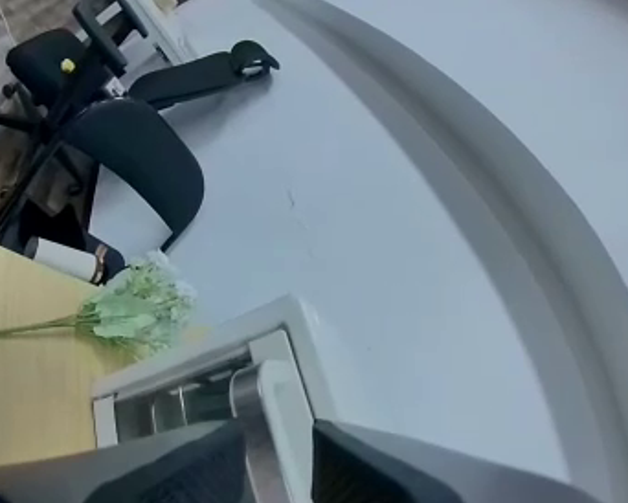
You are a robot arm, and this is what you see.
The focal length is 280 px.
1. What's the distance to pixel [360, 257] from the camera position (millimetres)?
663 mm
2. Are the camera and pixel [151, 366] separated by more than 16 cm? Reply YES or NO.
YES
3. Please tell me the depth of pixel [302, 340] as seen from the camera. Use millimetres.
185 mm
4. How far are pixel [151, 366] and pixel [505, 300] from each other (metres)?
0.653 m
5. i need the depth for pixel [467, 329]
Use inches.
21.1 in
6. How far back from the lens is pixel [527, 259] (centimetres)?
56.1 cm
